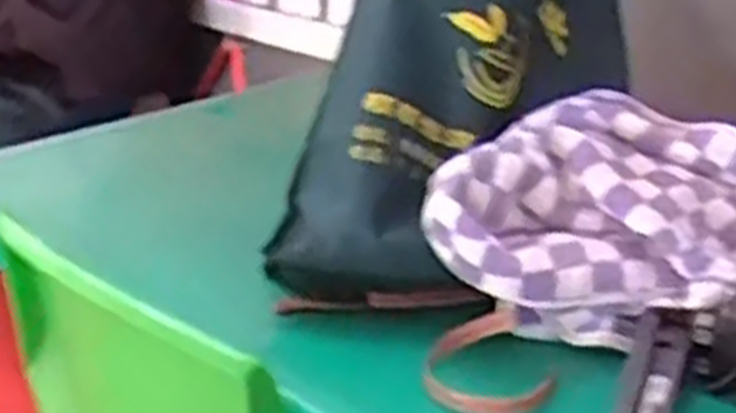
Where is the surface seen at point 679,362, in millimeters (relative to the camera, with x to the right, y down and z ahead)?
(176, 88, 626)

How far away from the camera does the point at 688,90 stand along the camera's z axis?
106.7cm

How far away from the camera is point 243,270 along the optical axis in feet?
2.69

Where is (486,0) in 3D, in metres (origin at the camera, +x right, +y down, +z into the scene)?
(0.081, -0.141, 0.753)

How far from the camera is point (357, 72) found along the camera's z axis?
736mm

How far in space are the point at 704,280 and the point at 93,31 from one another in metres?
1.09

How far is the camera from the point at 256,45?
1486 mm

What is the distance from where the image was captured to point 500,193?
2.228ft

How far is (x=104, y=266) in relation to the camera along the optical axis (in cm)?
98.2

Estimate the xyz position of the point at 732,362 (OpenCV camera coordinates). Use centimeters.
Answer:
(20.7, 8.9, 62.6)

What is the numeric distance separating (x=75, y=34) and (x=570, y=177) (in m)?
1.01

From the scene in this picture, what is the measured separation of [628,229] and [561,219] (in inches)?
1.79

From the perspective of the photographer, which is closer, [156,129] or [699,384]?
[699,384]

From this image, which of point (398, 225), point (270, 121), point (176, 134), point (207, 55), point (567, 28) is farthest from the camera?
point (207, 55)

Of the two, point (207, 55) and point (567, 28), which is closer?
point (567, 28)

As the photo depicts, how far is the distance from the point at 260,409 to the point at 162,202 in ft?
1.51

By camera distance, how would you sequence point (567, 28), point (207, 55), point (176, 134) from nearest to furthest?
point (567, 28) < point (176, 134) < point (207, 55)

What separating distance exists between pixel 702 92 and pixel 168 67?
2.603ft

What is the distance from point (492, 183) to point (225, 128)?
496 millimetres

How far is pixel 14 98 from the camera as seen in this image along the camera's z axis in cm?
147.1

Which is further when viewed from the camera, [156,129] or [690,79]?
[156,129]

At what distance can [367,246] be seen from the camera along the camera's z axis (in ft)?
2.31

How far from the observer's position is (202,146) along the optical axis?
1.11m
